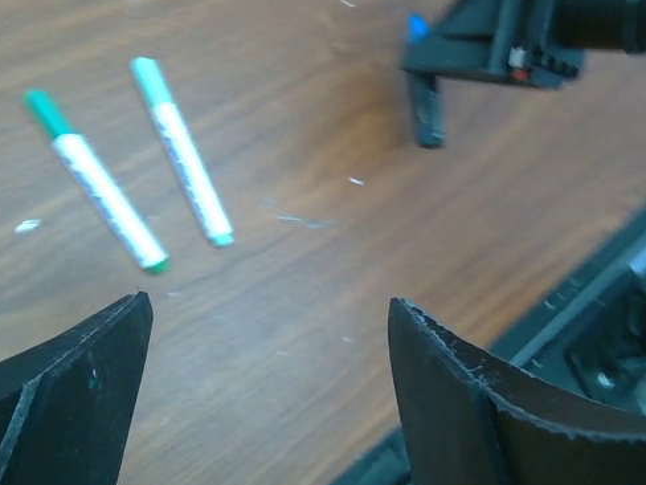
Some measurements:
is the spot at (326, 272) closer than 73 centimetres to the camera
yes

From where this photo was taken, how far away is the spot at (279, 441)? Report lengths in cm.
32.3 centimetres

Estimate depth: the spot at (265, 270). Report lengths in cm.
33.2 centimetres

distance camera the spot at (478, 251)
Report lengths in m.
0.418 metres

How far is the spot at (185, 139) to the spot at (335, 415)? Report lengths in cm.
20.1 centimetres

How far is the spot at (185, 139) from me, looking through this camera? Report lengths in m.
0.311 metres

